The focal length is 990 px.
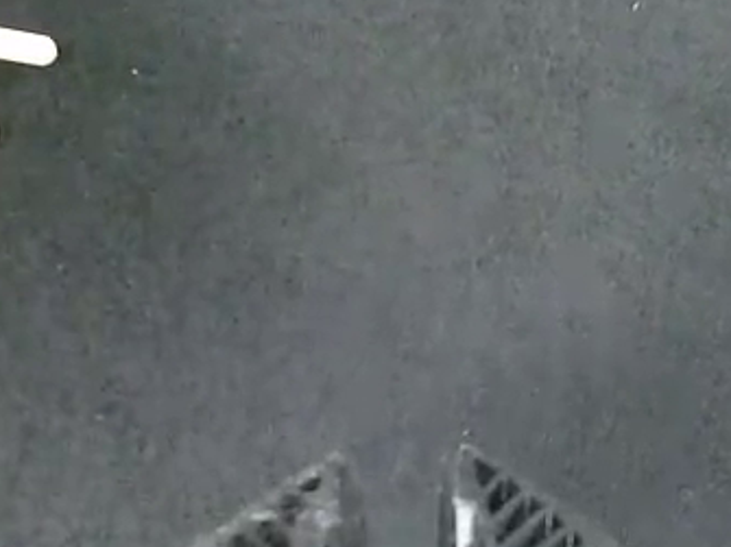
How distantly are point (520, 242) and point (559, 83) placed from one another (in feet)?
0.127

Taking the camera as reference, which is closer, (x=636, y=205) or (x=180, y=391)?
(x=180, y=391)

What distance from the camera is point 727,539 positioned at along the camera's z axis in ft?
0.699

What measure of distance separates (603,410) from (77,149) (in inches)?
4.81

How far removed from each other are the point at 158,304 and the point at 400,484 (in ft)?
0.201

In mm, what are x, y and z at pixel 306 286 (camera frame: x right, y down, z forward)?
(-12, 3, 207)

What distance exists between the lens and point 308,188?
0.693 ft

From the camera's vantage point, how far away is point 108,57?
209 mm

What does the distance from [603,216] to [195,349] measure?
95 mm

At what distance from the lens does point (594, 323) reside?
217 mm

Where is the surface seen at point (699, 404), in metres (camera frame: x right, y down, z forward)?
(0.075, 0.029, 0.218)

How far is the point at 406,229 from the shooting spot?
213 millimetres

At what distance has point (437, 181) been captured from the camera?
0.217m

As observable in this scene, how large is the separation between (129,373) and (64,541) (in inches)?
1.34

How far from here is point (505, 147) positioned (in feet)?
0.726

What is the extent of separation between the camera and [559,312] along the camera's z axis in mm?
216

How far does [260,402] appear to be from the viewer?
201mm

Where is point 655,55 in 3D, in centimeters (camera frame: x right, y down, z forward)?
(6.8, -5.1, 23.3)

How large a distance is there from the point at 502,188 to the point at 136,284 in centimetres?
8.1
